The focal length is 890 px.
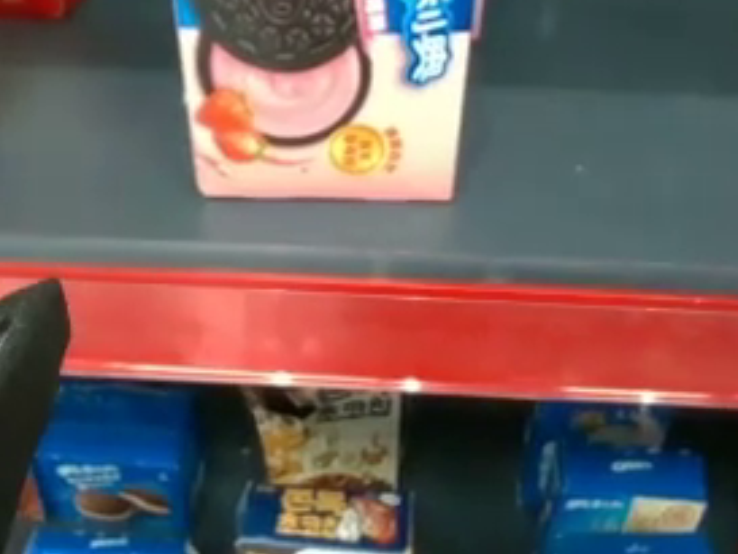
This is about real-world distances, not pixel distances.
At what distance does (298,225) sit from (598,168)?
12.2cm

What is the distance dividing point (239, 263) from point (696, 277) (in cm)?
15.2

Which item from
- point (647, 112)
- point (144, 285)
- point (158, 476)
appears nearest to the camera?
point (144, 285)

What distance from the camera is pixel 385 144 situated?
315mm

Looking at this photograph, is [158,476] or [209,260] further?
[158,476]

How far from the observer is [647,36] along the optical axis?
0.441 metres

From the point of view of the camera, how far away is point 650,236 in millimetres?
322

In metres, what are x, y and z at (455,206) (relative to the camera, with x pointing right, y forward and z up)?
(0.031, 0.329, 0.025)

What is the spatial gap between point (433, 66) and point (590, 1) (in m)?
0.201

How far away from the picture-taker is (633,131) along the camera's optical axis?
1.242ft

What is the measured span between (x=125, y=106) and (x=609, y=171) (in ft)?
0.653

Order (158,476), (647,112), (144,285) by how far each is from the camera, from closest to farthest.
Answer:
(144,285)
(647,112)
(158,476)

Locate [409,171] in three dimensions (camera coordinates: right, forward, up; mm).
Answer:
(14, 321, 37)

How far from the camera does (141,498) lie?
0.636 metres

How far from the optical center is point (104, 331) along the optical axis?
0.981 feet

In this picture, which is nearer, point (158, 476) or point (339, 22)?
point (339, 22)

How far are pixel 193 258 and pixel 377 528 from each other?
28.5cm

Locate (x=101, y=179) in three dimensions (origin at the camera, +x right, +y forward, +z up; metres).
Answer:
(-0.102, 0.338, 0.037)

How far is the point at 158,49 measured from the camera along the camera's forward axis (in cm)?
41.0

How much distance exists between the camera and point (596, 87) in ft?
1.326

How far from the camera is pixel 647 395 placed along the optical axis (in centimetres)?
30.2

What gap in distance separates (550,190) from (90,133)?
7.23 inches

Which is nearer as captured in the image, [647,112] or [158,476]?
[647,112]
